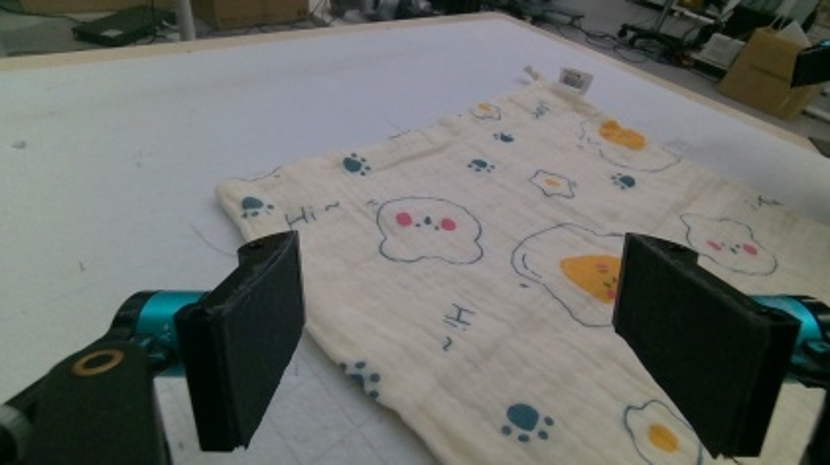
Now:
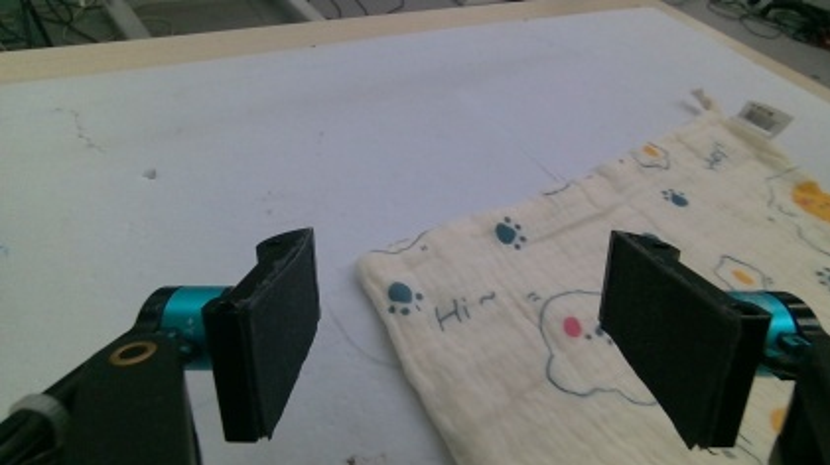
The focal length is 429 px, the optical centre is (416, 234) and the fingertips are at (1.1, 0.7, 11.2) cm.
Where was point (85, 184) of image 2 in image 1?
out of view
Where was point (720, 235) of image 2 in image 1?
[538, 158]
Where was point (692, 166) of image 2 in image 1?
[520, 117]
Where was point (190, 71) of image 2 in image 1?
[65, 74]
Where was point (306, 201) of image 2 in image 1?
[174, 156]
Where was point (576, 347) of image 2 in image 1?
[407, 232]
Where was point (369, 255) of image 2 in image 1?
[226, 181]
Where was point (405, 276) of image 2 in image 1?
[258, 195]
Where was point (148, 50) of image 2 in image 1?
[22, 61]
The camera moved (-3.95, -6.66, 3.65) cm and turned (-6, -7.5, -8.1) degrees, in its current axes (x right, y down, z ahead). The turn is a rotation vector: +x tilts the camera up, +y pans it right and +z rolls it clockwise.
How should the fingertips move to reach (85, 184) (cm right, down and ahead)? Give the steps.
In image 1: out of view, so can't triangulate
Depth by eye ~ 18.4 cm
Right of the camera ~ -14.4 cm
Down from the camera ~ -2.2 cm
From the fingertips = (right, down, depth) - fingertips = (-14.4, -2.2, 18.4) - (1.1, 0.7, 11.2) = (-15.5, -2.9, 7.2) cm
Would closing now pinch that exact spot? no
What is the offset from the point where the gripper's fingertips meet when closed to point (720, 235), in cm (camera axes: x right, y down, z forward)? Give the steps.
In image 1: (538, 158)
Lens distortion: small
Without the rotation = (538, 158) rotated by (6, 7.5, 8.1) degrees = (619, 129)
Disparity in y = 129 - 235 = -106 px
Pixels from centre = 129 - 234 = -105 px
Depth = (focal length * move down - pixels from centre * move ahead) / disparity = (429 * (-6.66) - (-105) * 3.65) / (-106) = (-2857.14 - (-383.25)) / (-106) = -2473.89 / (-106) = 23.3 cm
Right of the camera ~ 16.7 cm
Down from the camera ~ 0.0 cm
From the fingertips = (right, down, depth) - fingertips = (16.7, 0.0, 23.3) - (1.1, 0.7, 11.2) = (15.6, -0.7, 12.1) cm
Would closing now pinch that exact spot? no
